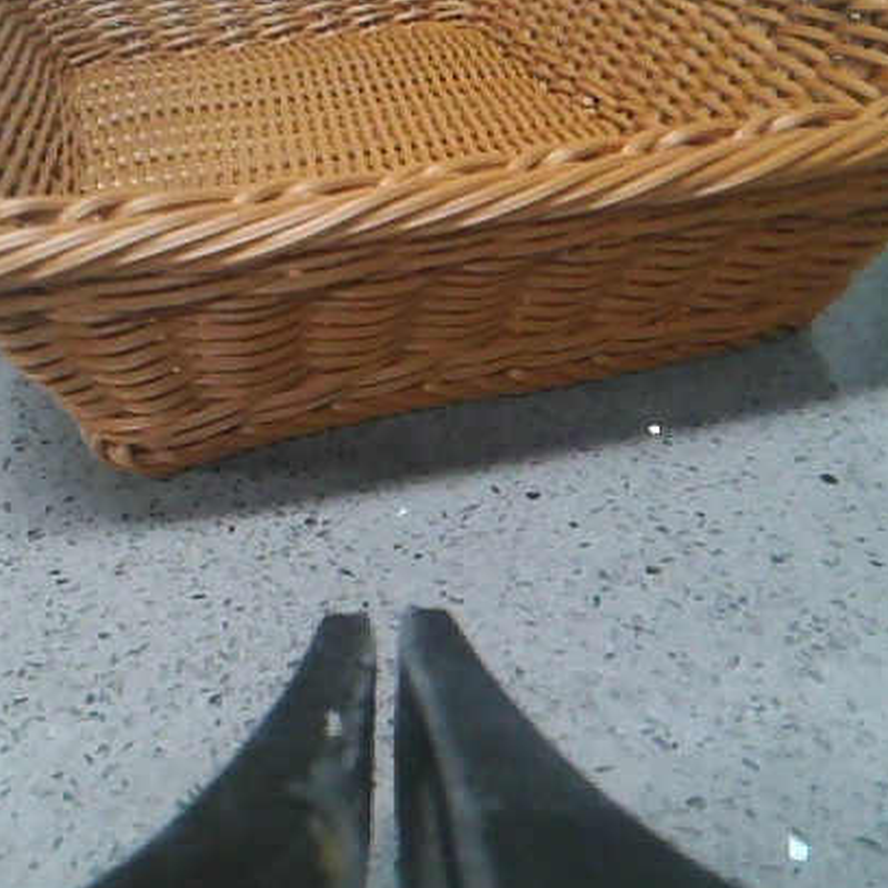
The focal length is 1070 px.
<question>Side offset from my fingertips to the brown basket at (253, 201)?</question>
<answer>About 1.9 cm left.</answer>
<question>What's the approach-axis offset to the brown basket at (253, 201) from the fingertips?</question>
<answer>It's 7.8 cm.</answer>
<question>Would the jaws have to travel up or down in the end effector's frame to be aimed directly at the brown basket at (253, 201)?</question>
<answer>Go up.</answer>
